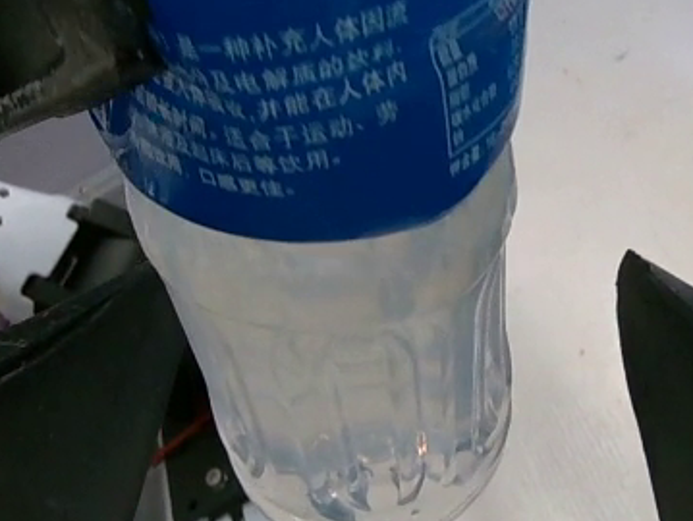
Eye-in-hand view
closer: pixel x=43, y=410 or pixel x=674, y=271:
pixel x=43, y=410
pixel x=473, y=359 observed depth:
12 centimeters
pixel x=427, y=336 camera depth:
11 centimeters
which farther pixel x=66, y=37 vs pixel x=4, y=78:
pixel x=4, y=78
